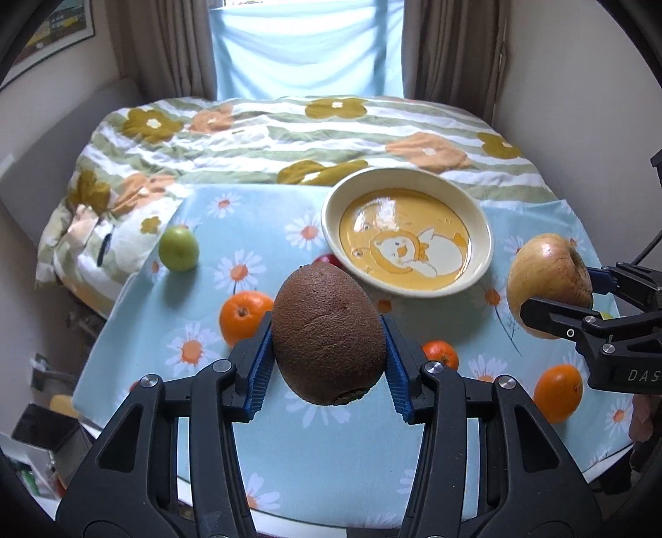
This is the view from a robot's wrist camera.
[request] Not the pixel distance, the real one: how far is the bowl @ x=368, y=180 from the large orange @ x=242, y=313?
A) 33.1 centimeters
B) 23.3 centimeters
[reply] B
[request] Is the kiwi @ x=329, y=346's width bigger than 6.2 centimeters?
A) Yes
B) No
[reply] B
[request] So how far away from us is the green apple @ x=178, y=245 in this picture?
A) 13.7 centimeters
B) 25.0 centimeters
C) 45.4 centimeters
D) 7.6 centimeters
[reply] B
